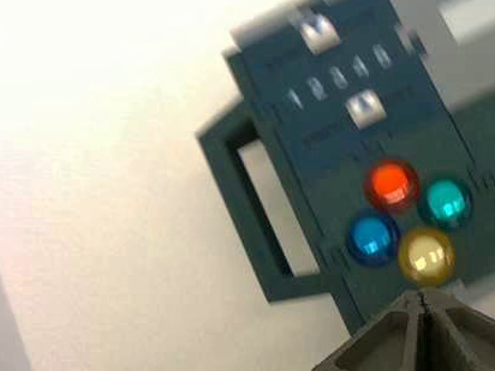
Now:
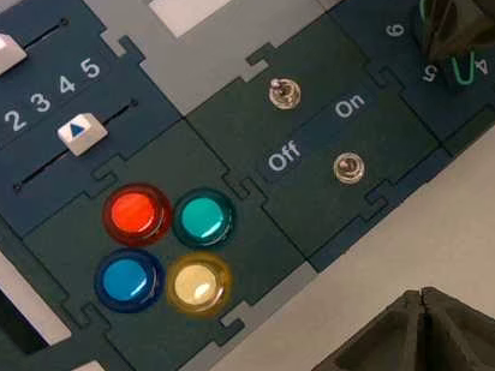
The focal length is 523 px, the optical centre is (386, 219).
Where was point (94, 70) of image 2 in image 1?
[383, 55]
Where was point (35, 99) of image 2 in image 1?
[333, 70]
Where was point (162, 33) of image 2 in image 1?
[445, 34]
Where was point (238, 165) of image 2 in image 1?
[483, 160]
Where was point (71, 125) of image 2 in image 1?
[357, 98]
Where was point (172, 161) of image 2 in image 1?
[428, 145]
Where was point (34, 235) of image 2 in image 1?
[310, 182]
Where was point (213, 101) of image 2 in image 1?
[474, 100]
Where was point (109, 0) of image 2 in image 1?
[408, 1]
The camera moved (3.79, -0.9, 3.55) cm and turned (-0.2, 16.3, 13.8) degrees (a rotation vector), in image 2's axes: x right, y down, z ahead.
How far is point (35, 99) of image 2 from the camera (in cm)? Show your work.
Match in image 1: (333, 70)
Lens distortion: too large to triangulate
Estimated depth ≈ 26.6 cm
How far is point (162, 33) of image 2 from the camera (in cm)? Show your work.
Match in image 1: (445, 34)
Lens distortion: small
With the camera's turn undone = (445, 34) rotated by (0.2, -16.3, -13.8) degrees = (249, 37)
Shift in x = 249 - 162 = 87 px
Pixels from centre = 249 - 386 = -137 px
Depth = (focal length * move right - pixels from centre * move ahead) / shift = (523 * 3.79 - (-137) * 3.55) / 87 = (1982.17 - (-486.35)) / 87 = 2468.52 / 87 = 28.4 cm
